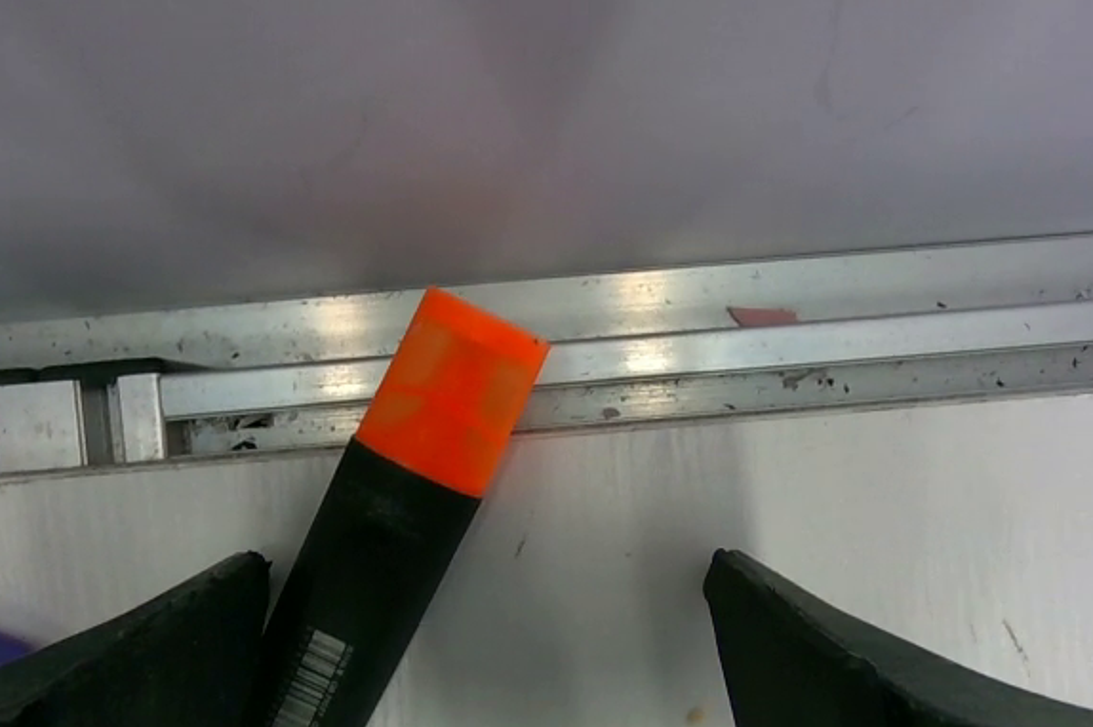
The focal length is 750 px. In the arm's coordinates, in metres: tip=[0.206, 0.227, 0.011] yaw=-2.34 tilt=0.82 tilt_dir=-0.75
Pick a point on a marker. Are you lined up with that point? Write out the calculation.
Marker: pixel (419, 461)
Spot straight below the gripper: (499, 566)
Offset right in the image ≈ -0.014 m
Offset up in the image ≈ 0.021 m
Image right, in the arm's axes = (cos(yaw), sin(yaw)) = (cos(-2.34), sin(-2.34)) = (-0.696, -0.718)
Image up, in the arm's axes = (-sin(yaw), cos(yaw)) = (0.718, -0.696)
Move = offset right × image right + offset up × image up = -0.014 × (-0.696, -0.718) + 0.021 × (0.718, -0.696) = (0.025, -0.005) m
Goal = tip + move = (0.206, 0.227) + (0.025, -0.005) = (0.231, 0.222) m
Distance to move = √(0.025² + (-0.005)²) = 0.025 m
Lined up (within 0.02 m)? 0.025 ≥ 0.02, so no
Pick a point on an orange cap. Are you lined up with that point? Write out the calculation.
Orange cap: pixel (454, 392)
Spot straight below the gripper: (499, 566)
Offset right in the image ≈ -0.008 m
Offset up in the image ≈ 0.034 m
Image right, in the arm's axes = (cos(yaw), sin(yaw)) = (cos(-2.34), sin(-2.34)) = (-0.696, -0.718)
Image up, in the arm's axes = (-sin(yaw), cos(yaw)) = (0.718, -0.696)
Move = offset right × image right + offset up × image up = -0.008 × (-0.696, -0.718) + 0.034 × (0.718, -0.696) = (0.030, -0.018) m
Goal = tip + move = (0.206, 0.227) + (0.030, -0.018) = (0.236, 0.209) m
Distance to move = √(0.030² + (-0.018)²) = 0.035 m
Lined up (within 0.02 m)? 0.035 ≥ 0.02, so no
